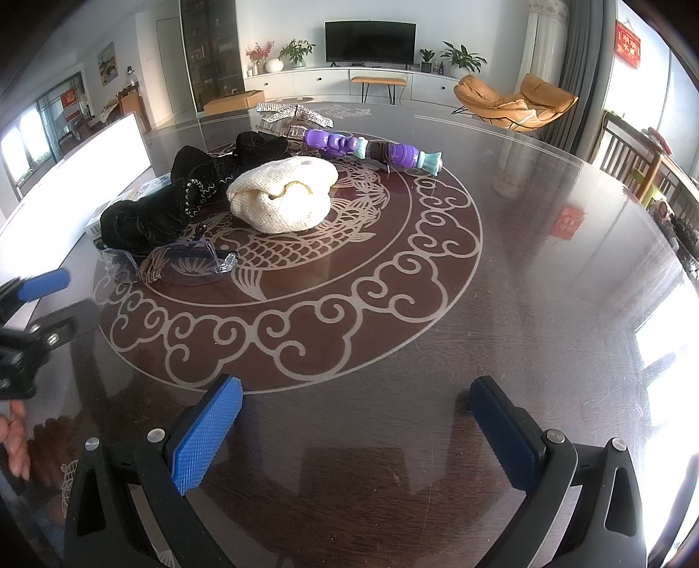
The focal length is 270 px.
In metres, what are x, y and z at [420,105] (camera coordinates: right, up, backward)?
(0.638, 1.880, -2.045)

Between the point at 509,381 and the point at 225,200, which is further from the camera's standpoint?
the point at 225,200

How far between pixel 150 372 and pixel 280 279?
9.6 centimetres

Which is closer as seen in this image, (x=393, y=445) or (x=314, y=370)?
(x=393, y=445)

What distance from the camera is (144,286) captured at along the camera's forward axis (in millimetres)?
150

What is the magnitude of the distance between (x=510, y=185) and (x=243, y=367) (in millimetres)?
290

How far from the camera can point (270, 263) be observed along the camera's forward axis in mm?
160

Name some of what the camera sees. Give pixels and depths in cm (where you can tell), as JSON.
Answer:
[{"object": "small wooden bench", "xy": [378, 82], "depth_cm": 181.3}, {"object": "red wall hanging", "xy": [628, 44]}, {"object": "orange lounge chair", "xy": [516, 101]}, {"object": "dark flat television", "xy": [369, 36]}, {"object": "long white cabinet", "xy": [331, 85], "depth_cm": 204.7}, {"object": "glossy dark round table", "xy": [545, 279], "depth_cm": 15.4}]

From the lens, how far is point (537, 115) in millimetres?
1170

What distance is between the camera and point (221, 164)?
177 millimetres

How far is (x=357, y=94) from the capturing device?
6.821ft

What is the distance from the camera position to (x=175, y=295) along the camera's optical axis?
0.479 ft

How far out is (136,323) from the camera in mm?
132

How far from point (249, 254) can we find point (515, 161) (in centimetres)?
34.5

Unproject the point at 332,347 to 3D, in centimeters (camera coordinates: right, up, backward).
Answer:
(-1.0, -2.2, -12.7)

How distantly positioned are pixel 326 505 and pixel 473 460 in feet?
0.213

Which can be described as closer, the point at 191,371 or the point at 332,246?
the point at 191,371

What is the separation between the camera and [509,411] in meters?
0.077
